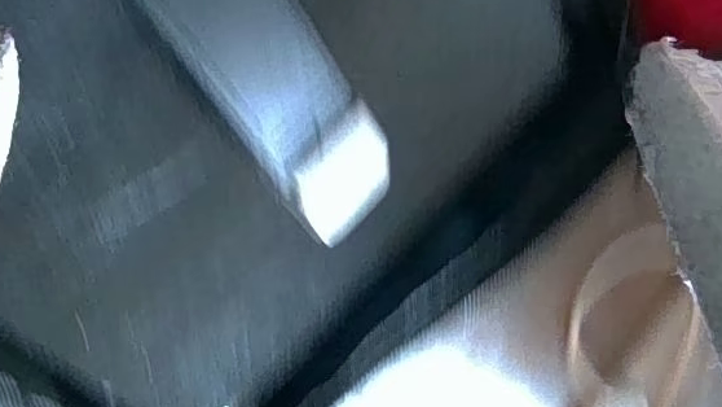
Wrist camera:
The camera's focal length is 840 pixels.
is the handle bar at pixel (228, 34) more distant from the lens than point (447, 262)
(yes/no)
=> no
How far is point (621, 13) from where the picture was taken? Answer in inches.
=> approx. 9.5 in
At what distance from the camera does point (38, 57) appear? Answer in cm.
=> approx. 15.5 cm
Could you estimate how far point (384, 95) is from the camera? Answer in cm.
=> approx. 20.8 cm
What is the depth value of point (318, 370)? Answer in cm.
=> approx. 24.8 cm
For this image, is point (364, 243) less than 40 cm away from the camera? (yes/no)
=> yes
